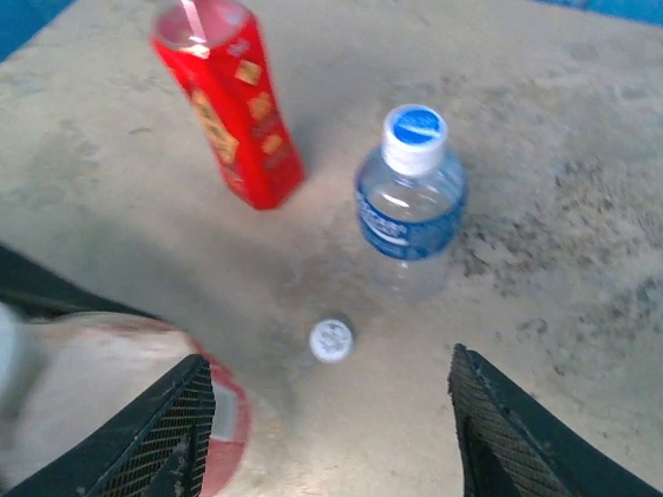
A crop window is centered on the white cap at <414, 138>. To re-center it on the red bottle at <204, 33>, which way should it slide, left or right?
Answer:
left
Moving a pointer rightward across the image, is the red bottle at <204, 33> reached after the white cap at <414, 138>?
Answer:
no
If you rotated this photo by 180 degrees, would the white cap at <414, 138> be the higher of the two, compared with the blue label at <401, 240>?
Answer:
no
